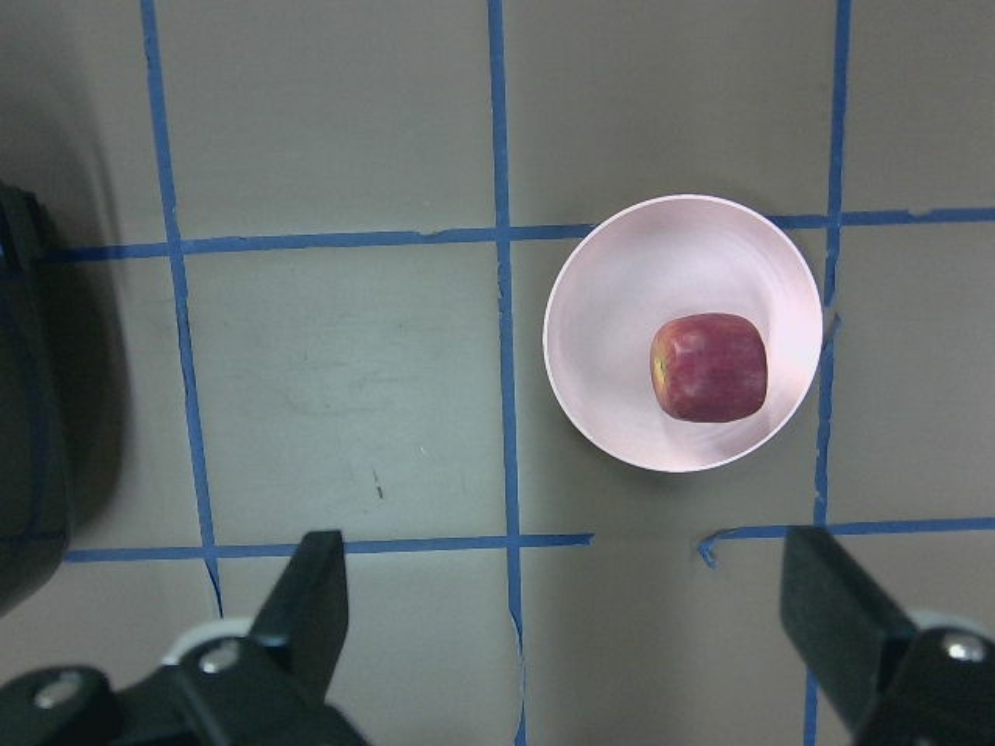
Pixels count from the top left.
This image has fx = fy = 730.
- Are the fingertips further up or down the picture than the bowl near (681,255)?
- Down
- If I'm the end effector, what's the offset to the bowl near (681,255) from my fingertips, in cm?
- Right 10.3 cm / up 4.4 cm / forward 38.2 cm
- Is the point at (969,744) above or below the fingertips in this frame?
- Below
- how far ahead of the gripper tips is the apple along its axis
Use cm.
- 30.9 cm
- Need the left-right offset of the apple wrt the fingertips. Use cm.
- Right 10.6 cm
